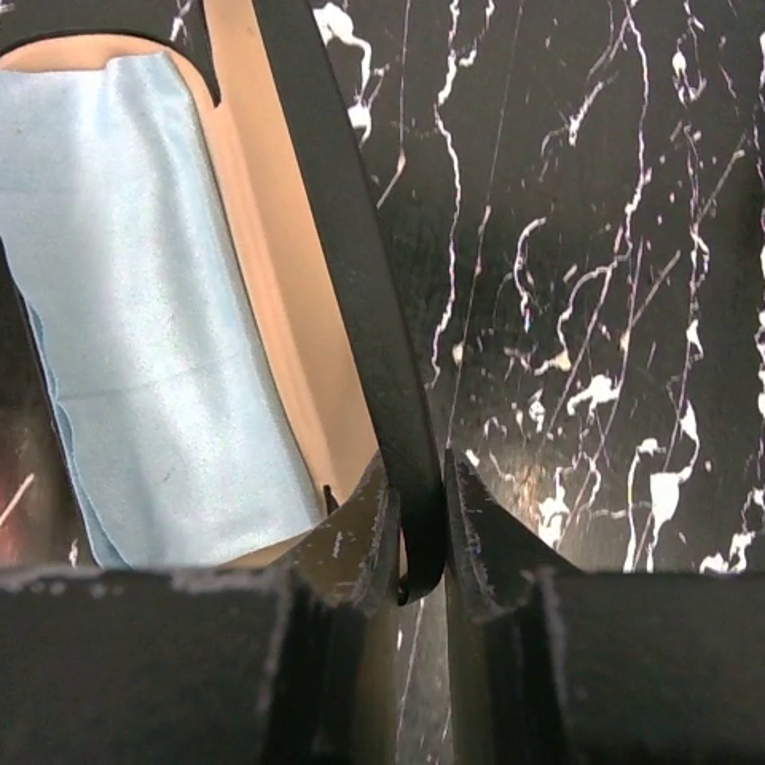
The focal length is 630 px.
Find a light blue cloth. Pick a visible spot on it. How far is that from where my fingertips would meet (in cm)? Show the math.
Where the fingertips would meet: pixel (421, 470), depth ~ 14.9 cm
Light blue cloth: pixel (94, 184), depth ~ 16.8 cm
Forward = object depth - fingertip depth = 16.8 - 14.9 = 1.9 cm
Right of the fingertips ~ -8.9 cm
Down from the fingertips ~ -7.5 cm
Straight-line distance = sqrt(forward**2 + right**2 + down**2) = sqrt(1.9**2 + (-8.9)**2 + (-7.5)**2) = 11.8 cm
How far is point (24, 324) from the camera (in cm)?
17.0
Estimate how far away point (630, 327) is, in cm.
23.1
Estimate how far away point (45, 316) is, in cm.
16.8
